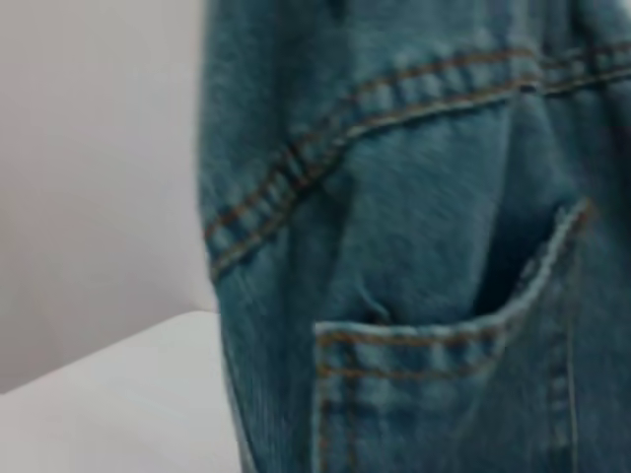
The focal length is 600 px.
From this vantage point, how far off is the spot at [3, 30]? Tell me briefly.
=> I'd say 66.6 centimeters.
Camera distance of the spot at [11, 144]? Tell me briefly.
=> Looks like 70.5 centimeters.
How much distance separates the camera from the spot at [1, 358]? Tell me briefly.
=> The spot at [1, 358] sits about 80.9 centimeters away.
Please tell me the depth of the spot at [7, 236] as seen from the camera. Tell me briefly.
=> It's about 75.0 centimeters away.
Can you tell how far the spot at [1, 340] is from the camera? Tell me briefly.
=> 80.2 centimeters.
